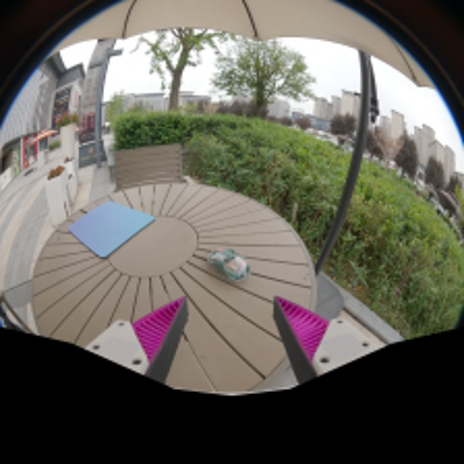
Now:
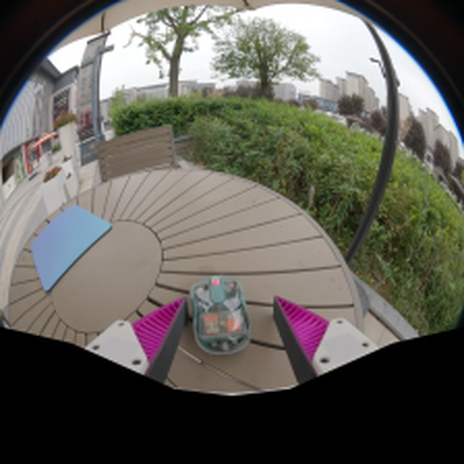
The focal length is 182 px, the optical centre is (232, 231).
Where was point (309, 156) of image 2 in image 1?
[294, 176]
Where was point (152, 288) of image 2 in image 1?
[195, 251]
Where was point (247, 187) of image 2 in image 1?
[244, 200]
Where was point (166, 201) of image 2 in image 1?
[192, 206]
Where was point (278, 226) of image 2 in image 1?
[265, 225]
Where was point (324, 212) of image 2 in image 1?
[305, 226]
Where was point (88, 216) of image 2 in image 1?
[129, 210]
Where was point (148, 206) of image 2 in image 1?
[179, 208]
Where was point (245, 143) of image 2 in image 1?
[237, 162]
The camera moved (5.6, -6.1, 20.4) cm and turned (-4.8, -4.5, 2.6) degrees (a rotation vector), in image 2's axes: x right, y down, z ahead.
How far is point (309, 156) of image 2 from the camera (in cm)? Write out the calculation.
Match in image 1: (294, 176)
Lens distortion: too large to triangulate
Depth: about 149.6 cm
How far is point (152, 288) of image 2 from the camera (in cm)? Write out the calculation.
Match in image 1: (195, 251)
Lens distortion: too large to triangulate
Depth: about 21.7 cm
